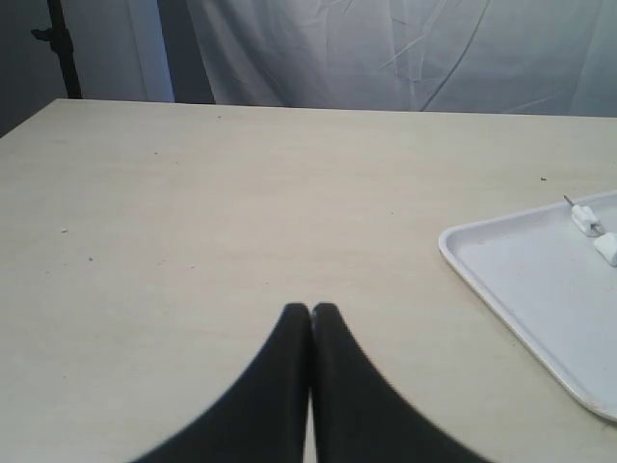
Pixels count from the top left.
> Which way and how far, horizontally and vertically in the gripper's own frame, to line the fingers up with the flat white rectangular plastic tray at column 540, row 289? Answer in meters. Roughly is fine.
0.18 right and 0.11 down
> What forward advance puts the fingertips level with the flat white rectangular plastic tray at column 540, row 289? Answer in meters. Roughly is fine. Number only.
0.22
